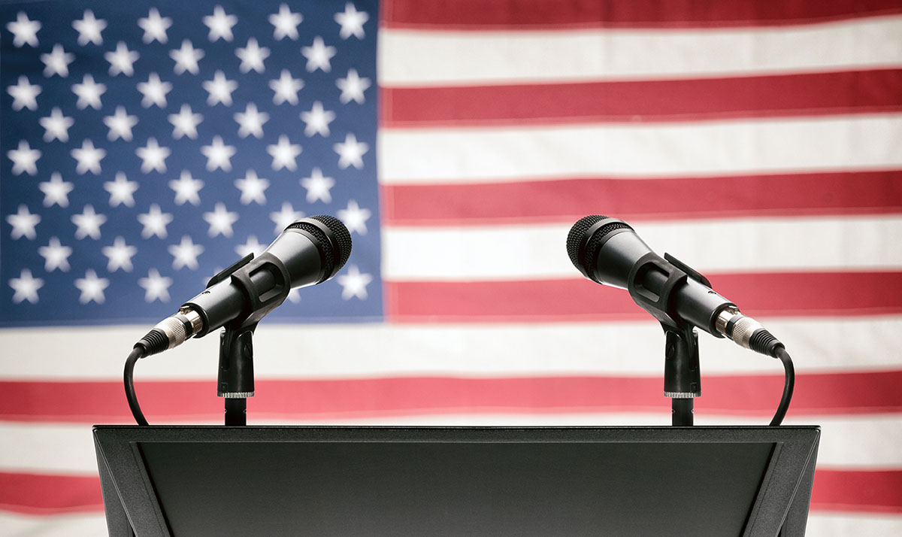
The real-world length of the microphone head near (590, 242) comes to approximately 55 mm.
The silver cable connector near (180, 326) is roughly 21 mm across.
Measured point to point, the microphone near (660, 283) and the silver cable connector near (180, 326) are 390 mm apart.
